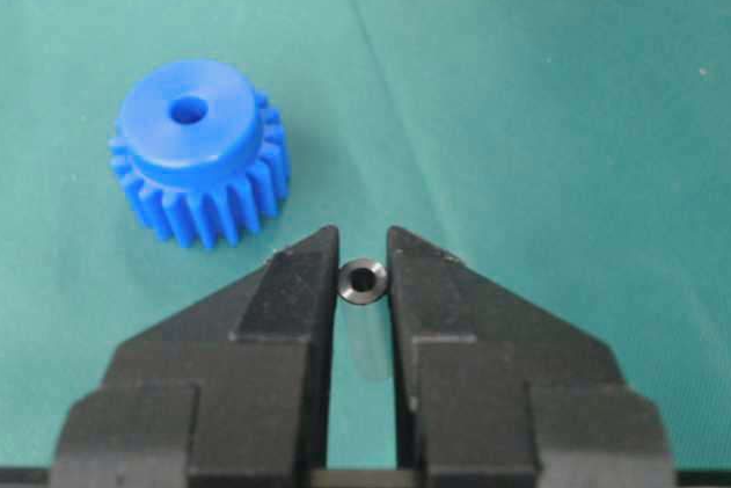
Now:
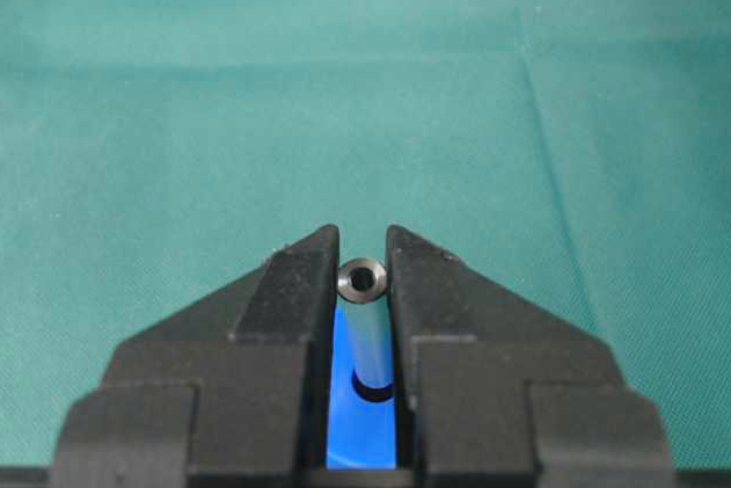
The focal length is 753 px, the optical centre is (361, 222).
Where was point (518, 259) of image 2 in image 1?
[325, 52]
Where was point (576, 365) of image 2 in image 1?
on the gripper
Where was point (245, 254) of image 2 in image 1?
[99, 81]
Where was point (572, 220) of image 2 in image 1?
[368, 19]
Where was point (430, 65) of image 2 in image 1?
out of view
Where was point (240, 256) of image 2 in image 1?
[95, 83]
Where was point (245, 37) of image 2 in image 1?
out of view
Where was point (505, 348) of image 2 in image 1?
on the gripper
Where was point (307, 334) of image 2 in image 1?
on the gripper
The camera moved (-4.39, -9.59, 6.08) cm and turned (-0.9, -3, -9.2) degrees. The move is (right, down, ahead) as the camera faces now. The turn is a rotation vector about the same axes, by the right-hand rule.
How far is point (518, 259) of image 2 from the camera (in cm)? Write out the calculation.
Match in image 1: (325, 52)
Lens distortion: small
Corrected for the turn = (325, 52) rotated by (0.9, 3, 9.2) degrees = (393, 39)
Parallax in y = 39 - 259 = -220 px
Pixels from centre = 39 - 222 = -183 px
Depth = (focal length * move down - pixels from centre * move ahead) / parallax = (753 * (-9.59) - (-183) * 6.08) / (-220) = (-7221.27 - (-1112.64)) / (-220) = -6108.63 / (-220) = 27.8 cm
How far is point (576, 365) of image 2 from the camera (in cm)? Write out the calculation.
Match in image 1: it moves with the camera, so can't triangulate
Estimated depth ~ 8.8 cm
